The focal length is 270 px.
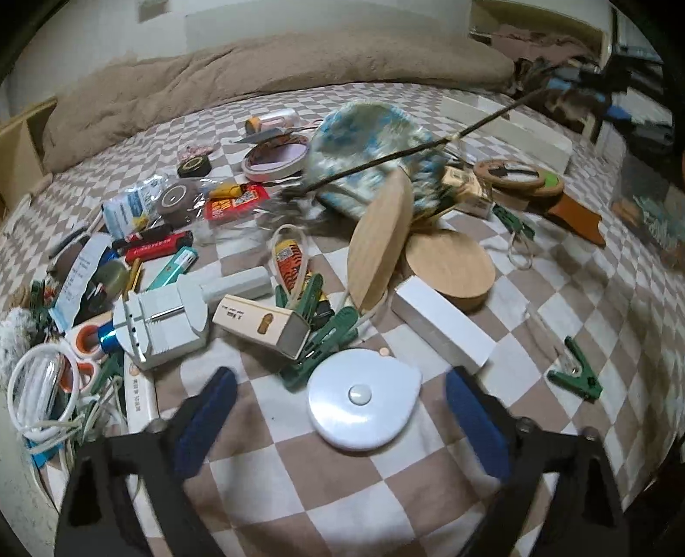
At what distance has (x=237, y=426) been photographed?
11.5cm

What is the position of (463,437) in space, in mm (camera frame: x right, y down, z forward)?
(64, 81, 110)

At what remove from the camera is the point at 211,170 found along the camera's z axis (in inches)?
12.13

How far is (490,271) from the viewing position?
0.542 ft

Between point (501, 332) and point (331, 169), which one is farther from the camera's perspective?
point (331, 169)

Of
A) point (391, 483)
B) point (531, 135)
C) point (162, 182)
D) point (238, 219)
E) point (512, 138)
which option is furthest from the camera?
point (512, 138)

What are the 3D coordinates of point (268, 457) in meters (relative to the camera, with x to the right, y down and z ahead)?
(-0.036, 0.086, 0.105)

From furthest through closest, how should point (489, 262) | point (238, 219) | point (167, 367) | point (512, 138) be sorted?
1. point (512, 138)
2. point (238, 219)
3. point (489, 262)
4. point (167, 367)

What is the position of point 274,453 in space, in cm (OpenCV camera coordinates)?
(-3.3, 8.5, 10.6)

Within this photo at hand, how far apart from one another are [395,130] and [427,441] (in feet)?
0.641

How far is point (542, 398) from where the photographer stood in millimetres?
117

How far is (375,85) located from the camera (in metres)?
0.701

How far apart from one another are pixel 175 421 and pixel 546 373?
0.198 m

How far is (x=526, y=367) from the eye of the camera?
132mm

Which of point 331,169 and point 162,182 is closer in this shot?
point 331,169

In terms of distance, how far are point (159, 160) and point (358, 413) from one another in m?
0.486

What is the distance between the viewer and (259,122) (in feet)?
1.086

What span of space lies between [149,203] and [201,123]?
37.5cm

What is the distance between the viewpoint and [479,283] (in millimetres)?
158

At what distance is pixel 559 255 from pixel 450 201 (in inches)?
5.76

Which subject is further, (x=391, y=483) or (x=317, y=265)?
(x=317, y=265)

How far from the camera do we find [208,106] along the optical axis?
23.17 inches
